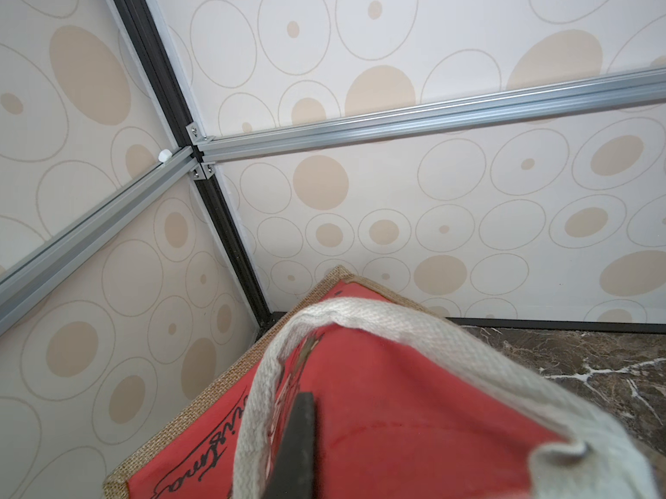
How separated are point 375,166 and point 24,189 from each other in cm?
45.9

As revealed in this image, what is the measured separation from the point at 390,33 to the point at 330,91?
0.104 meters

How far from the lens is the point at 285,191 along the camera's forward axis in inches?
22.06

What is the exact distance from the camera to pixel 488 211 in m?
0.535

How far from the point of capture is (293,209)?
582 millimetres

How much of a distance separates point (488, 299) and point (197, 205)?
63.5 cm

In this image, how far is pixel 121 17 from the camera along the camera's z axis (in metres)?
0.384

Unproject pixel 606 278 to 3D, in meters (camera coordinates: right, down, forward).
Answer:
(0.514, 0.052, 0.583)

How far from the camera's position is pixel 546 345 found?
1.935 ft

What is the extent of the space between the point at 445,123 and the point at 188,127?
0.406 metres

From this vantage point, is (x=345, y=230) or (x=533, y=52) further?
(x=345, y=230)

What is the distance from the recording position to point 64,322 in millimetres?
309

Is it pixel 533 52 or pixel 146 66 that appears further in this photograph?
pixel 146 66

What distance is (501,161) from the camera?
48.0 cm

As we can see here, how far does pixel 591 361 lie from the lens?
1.827 ft

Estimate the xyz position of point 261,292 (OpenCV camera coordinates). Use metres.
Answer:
(-0.184, 0.103, 0.731)

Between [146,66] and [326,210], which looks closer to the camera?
[146,66]

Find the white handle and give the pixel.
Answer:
[396,324]
